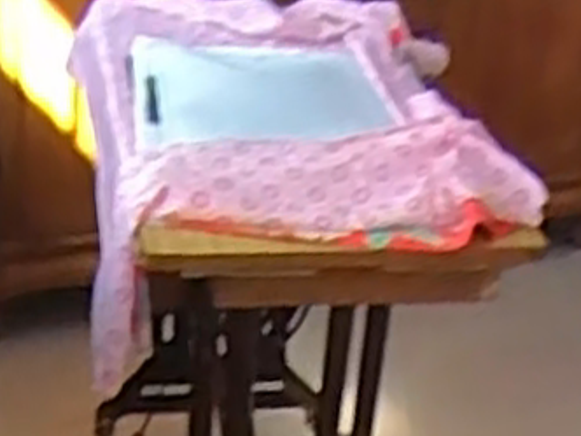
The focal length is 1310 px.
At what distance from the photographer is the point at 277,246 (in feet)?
4.553

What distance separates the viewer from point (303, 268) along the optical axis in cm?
140.5

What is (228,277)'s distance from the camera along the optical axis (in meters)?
1.373

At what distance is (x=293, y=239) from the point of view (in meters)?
1.404

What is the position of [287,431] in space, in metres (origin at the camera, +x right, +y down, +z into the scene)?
(-0.005, 0.391, 2.378)

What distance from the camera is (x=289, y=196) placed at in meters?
1.438

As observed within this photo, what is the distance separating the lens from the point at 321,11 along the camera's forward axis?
206.4 centimetres

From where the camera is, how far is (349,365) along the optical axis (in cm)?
196.6

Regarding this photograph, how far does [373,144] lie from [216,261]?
0.911 feet

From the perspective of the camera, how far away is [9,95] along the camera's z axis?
220.9cm

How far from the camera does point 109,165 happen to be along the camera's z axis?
5.189 ft

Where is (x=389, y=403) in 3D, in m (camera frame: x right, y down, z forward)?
(0.156, 0.295, 2.068)

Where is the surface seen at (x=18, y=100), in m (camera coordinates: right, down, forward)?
(-0.463, -0.199, 2.222)
